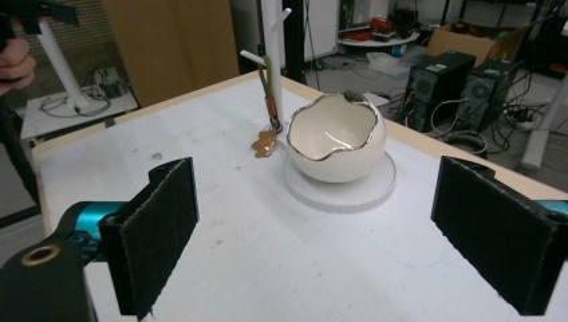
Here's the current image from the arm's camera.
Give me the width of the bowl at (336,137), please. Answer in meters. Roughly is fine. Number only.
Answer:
0.12
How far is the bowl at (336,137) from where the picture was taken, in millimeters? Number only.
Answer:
429
